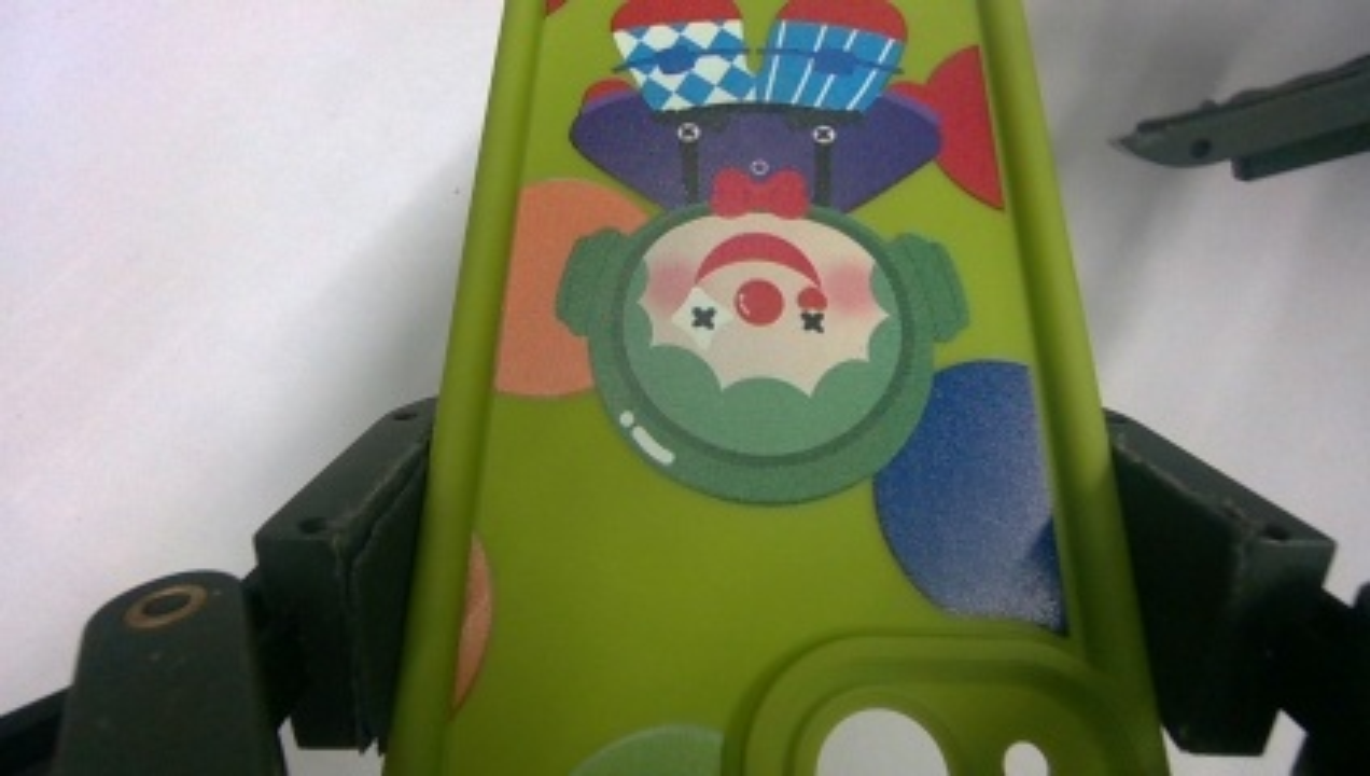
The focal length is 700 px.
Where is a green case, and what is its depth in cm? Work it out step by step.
Position in the image: (773, 548)
Edges: (444, 387), (1093, 387)
Size in pixels = 1093 − 444 = 649 px
Actual size ≈ 6.8 cm
Distance from the camera = focal length × actual size ÷ size in pixels = 700 × 6.8 ÷ 649 = 7.3 cm
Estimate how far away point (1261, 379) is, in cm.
17.2
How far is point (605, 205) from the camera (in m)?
0.08
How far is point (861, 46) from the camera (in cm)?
8.8
